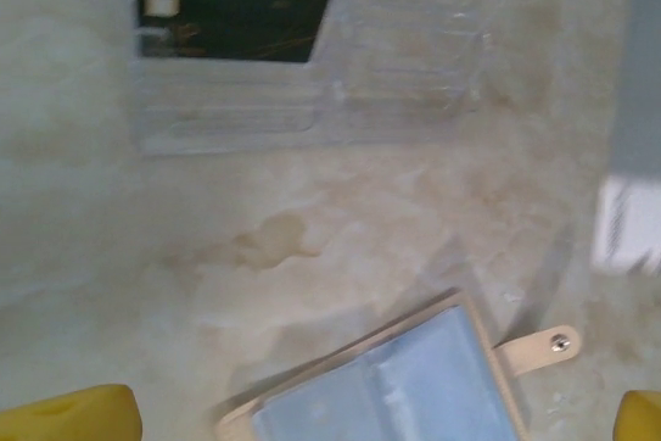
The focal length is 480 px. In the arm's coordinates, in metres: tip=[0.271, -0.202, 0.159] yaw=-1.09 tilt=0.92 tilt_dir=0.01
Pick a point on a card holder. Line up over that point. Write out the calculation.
Card holder: at (393, 429)
Where the gripper would land: (210, 405)
Gap right in the image ≈ 0.089 m
Gap up in the image ≈ -0.010 m
Image right, in the arm's axes = (cos(yaw), sin(yaw)) = (cos(-1.09), sin(-1.09)) = (0.462, -0.887)
Image up, in the arm's axes = (-sin(yaw), cos(yaw)) = (0.887, 0.462)
Move = gap right × image right + gap up × image up = 0.089 × (0.462, -0.887) + (-0.010) × (0.887, 0.462) = (0.032, -0.084) m
Target = tip + move = (0.271, -0.202) + (0.032, -0.084) = (0.303, -0.286) m
Length of the move = √(0.032² + (-0.084)²) = 0.090 m
Lined up to begin with (within 0.02 m)? 0.090 ≥ 0.02, so no
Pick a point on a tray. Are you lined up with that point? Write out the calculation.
Tray: at (381, 76)
Where the gripper would land: (210, 405)
Gap right in the image ≈ 0.084 m
Gap up in the image ≈ 0.203 m
Image right, in the arm's axes = (cos(yaw), sin(yaw)) = (cos(-1.09), sin(-1.09)) = (0.462, -0.887)
Image up, in the arm's axes = (-sin(yaw), cos(yaw)) = (0.887, 0.462)
Move = gap right × image right + gap up × image up = 0.084 × (0.462, -0.887) + 0.203 × (0.887, 0.462) = (0.219, 0.019) m
Target = tip + move = (0.271, -0.202) + (0.219, 0.019) = (0.490, -0.183) m
Length of the move = √(0.219² + 0.019²) = 0.220 m
Lined up (within 0.02 m)? 0.220 ≥ 0.02, so no
